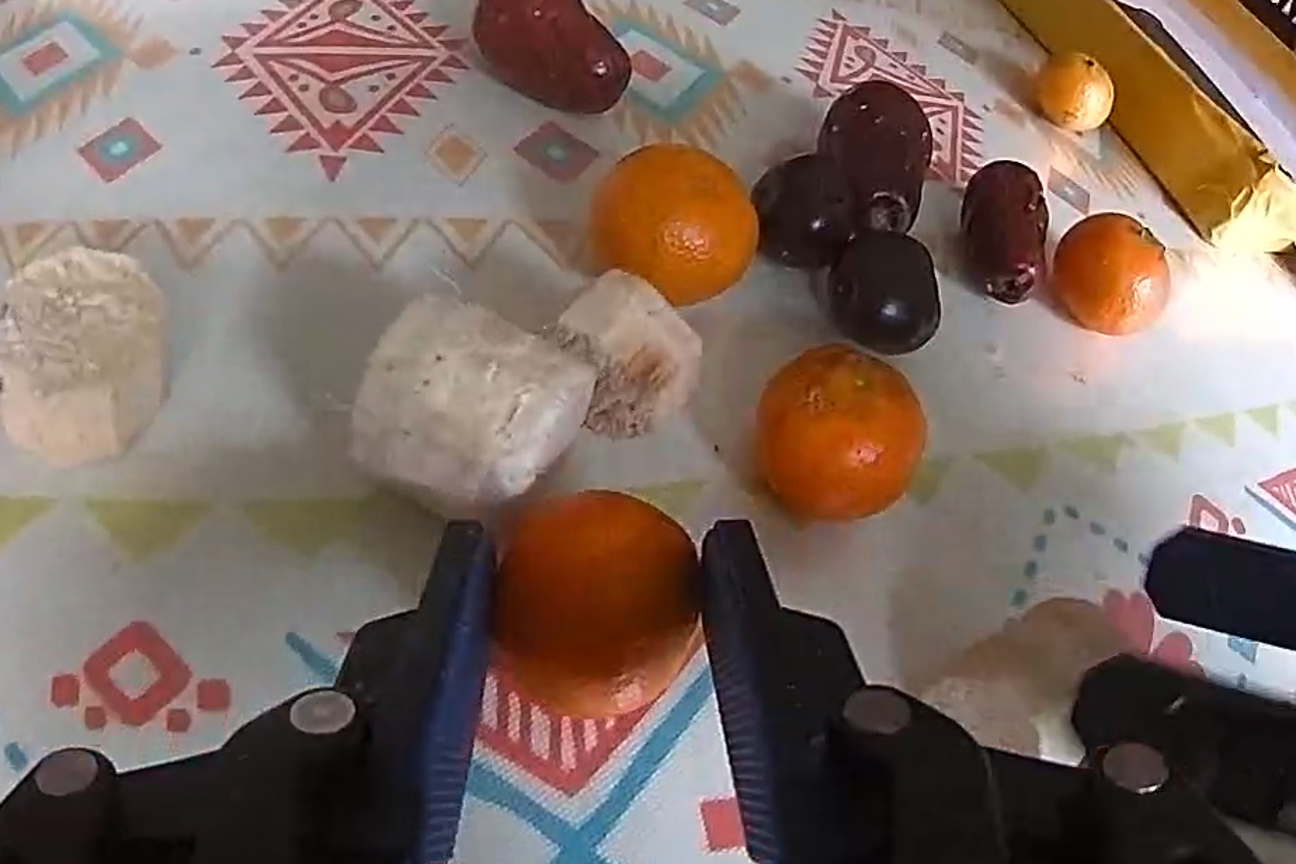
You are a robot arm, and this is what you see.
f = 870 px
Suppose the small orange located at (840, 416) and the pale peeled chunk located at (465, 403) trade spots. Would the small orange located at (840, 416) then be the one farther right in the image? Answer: No.
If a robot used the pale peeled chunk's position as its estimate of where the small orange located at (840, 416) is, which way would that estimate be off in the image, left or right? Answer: Left.
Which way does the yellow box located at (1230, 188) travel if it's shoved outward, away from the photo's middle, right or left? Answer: Right.
